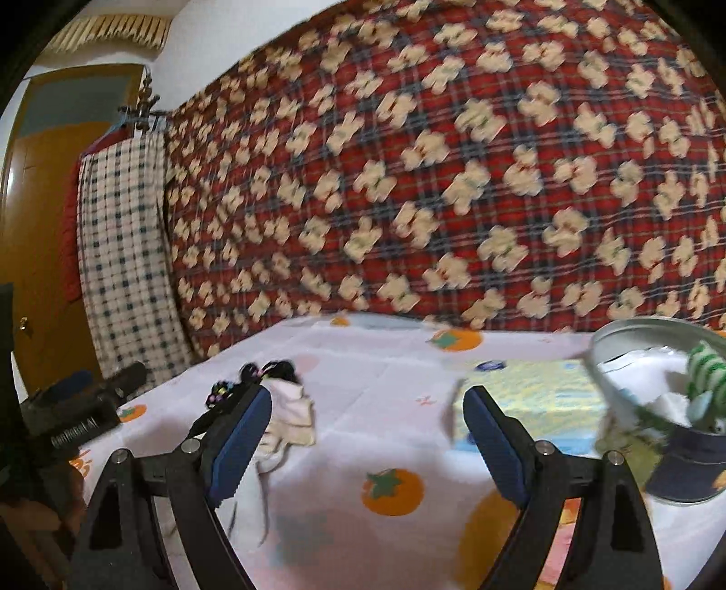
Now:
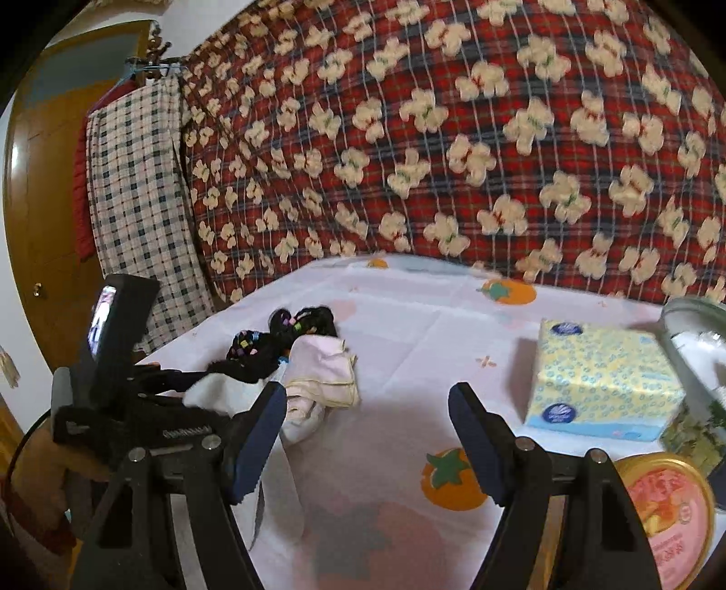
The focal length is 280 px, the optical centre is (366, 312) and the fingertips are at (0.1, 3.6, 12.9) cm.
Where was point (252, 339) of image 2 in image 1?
[228, 387]
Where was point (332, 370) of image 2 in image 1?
[294, 412]
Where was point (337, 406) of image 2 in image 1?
[297, 442]
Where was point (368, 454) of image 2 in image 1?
[320, 476]
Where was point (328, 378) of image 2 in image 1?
[291, 419]
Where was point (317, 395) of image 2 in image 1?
[282, 432]
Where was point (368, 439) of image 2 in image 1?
[320, 465]
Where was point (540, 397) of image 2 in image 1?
[460, 423]
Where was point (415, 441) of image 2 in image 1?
[358, 465]
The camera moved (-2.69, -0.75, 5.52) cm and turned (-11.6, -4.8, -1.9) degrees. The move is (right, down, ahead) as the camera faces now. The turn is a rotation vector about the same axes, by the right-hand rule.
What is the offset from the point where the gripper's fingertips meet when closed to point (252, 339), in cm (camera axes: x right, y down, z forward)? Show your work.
In image 1: (228, 387)
Lens distortion: too large to triangulate
Estimated depth ~ 26.5 cm
Right of the camera ~ -11.5 cm
Down from the camera ~ 2.7 cm
Offset = (right, down, depth) - fingertips = (-11.5, 2.7, 26.5) - (0.1, 3.6, 12.9) = (-11.6, -0.9, 13.6) cm
Between the fingers? no
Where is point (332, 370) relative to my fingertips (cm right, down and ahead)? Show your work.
In image 1: (294, 412)
Lens distortion: too large to triangulate
Estimated depth ~ 22.4 cm
Right of the camera = (x - centre x) * depth / focal length = (332 - 366) * 22.4 / 280 = -2.7 cm
Down from the camera = (y - centre y) * depth / focal length = (370 - 312) * 22.4 / 280 = 4.6 cm
Offset = (right, down, depth) - fingertips = (-2.7, 4.6, 22.4) - (0.1, 3.6, 12.9) = (-2.8, 1.0, 9.5) cm
Between the fingers? no
